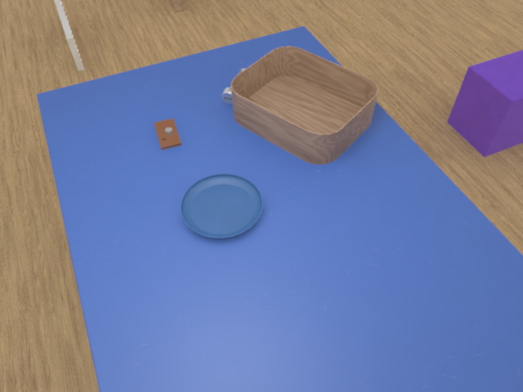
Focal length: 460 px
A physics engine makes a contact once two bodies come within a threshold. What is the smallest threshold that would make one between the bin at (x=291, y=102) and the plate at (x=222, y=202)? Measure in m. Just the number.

0.130

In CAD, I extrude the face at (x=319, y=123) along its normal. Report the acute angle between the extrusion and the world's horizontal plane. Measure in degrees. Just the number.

90

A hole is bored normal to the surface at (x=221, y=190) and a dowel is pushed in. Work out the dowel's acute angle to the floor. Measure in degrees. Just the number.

90

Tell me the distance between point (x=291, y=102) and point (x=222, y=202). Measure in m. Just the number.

0.353

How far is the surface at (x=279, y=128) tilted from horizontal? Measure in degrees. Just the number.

90

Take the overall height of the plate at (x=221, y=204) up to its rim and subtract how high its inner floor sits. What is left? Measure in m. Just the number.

0.013

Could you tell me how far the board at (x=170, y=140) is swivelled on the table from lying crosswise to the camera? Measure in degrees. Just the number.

72

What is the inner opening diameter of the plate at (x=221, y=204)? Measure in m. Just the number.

0.161

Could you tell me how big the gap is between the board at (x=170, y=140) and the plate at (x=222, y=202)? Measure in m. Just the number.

0.129

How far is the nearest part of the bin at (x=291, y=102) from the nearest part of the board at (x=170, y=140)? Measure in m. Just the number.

0.139

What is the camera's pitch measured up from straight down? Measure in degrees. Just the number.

40

